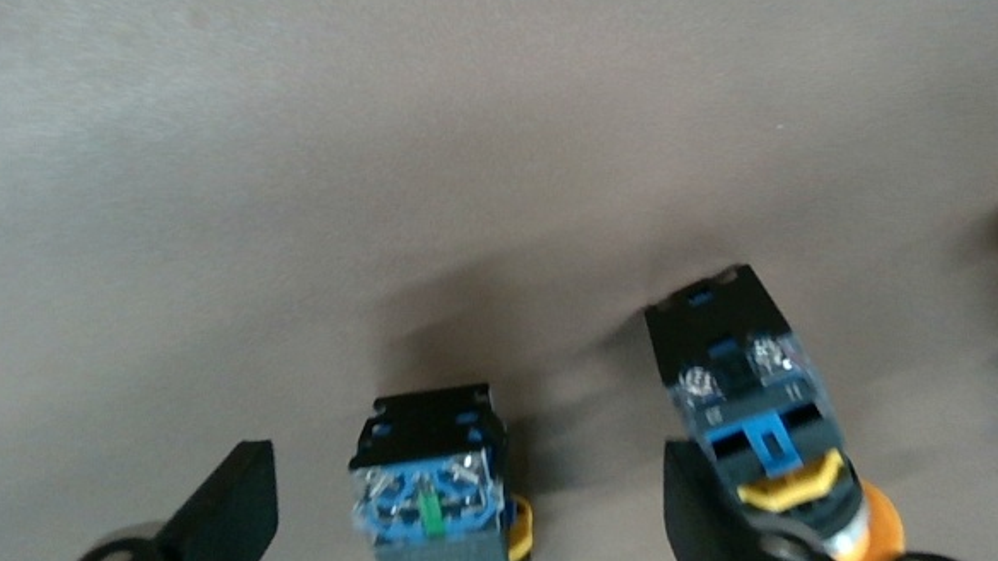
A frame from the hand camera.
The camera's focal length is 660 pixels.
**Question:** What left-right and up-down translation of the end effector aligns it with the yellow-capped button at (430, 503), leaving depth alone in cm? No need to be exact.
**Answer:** 1 centimeter left, 1 centimeter down

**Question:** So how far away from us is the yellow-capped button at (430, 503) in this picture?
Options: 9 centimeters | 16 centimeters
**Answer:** 16 centimeters

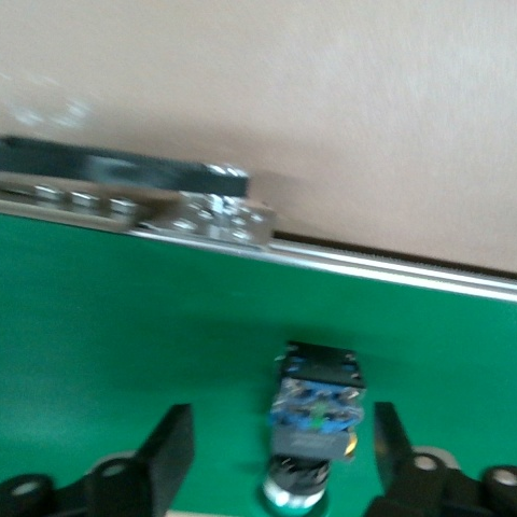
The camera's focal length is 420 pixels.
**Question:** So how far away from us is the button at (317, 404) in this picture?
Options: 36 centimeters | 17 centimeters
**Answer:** 17 centimeters

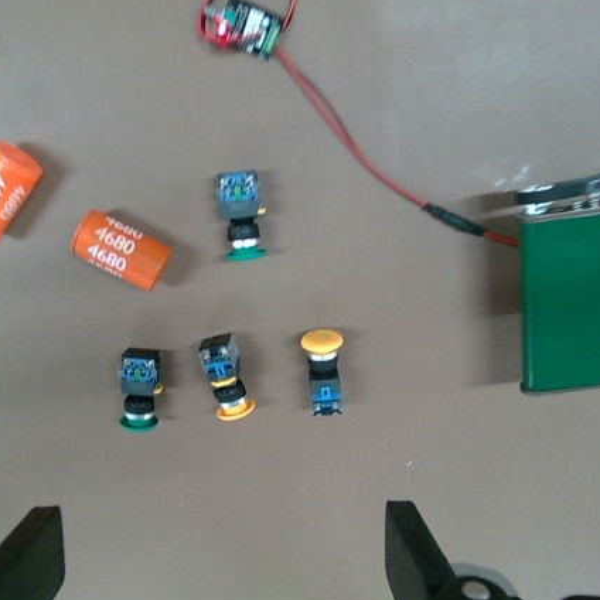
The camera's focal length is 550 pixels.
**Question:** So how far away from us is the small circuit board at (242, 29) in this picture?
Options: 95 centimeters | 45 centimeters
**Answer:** 45 centimeters

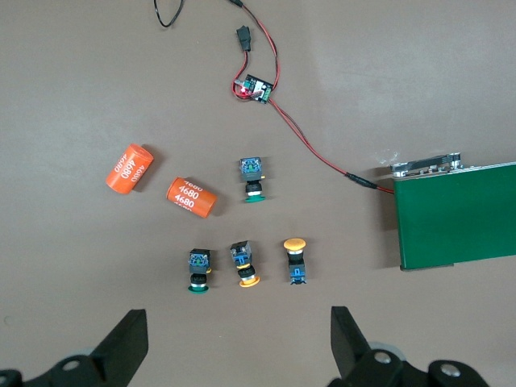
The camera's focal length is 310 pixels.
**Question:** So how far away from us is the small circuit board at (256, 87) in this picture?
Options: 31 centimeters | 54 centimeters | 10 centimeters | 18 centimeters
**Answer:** 54 centimeters

